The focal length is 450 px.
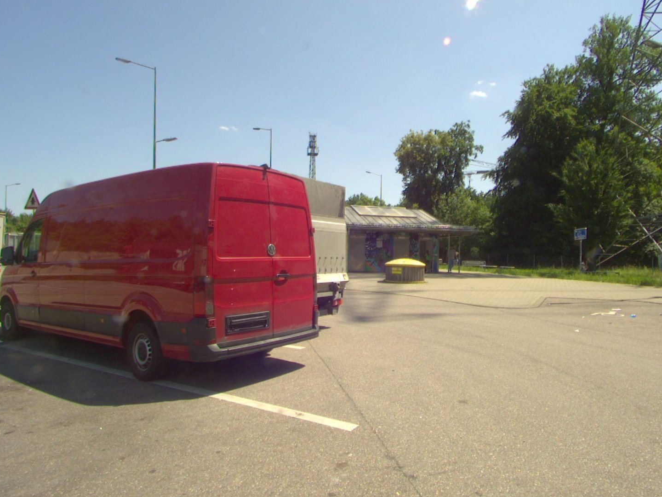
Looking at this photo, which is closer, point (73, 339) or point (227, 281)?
point (227, 281)

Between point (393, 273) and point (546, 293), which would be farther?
point (393, 273)

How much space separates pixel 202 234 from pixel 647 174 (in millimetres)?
55149

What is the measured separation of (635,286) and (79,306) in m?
21.8

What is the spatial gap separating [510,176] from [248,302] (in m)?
50.1

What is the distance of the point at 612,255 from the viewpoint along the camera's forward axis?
42.8m

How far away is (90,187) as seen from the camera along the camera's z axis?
6761mm

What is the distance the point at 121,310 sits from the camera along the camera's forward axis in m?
5.87

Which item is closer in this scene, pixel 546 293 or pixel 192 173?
pixel 192 173

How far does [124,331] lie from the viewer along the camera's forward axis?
5779mm

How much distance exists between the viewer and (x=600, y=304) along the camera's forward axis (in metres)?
13.5

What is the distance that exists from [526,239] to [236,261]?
169ft

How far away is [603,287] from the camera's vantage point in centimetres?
1877

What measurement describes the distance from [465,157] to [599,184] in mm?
33847

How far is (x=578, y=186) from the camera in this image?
1289 inches

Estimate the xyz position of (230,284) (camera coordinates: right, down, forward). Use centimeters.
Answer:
(-112, 39, 508)

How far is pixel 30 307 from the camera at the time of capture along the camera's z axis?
25.2ft

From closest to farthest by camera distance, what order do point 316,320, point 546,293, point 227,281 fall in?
point 227,281
point 316,320
point 546,293

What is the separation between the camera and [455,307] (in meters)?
12.9

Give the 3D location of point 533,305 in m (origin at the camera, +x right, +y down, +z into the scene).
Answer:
(6.01, 1.62, 13.16)

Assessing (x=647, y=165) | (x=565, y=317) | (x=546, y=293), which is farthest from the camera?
(x=647, y=165)

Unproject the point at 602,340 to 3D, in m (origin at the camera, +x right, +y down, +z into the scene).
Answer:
(4.74, 1.54, 7.70)

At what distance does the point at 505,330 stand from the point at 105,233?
7284mm
